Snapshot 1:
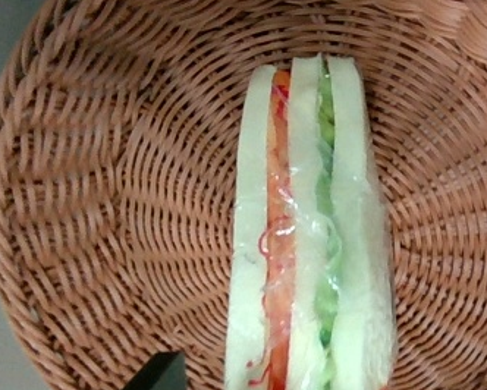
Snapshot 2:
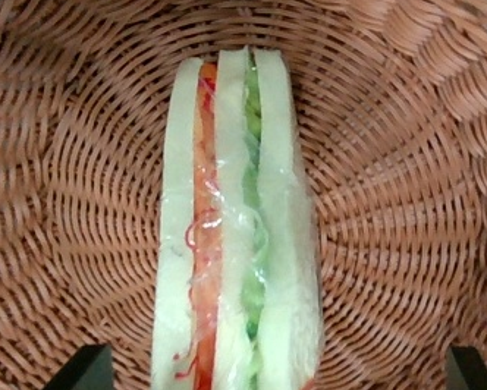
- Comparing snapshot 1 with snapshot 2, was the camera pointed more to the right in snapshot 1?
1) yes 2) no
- 2
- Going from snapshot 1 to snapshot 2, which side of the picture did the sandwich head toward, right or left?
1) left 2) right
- 1
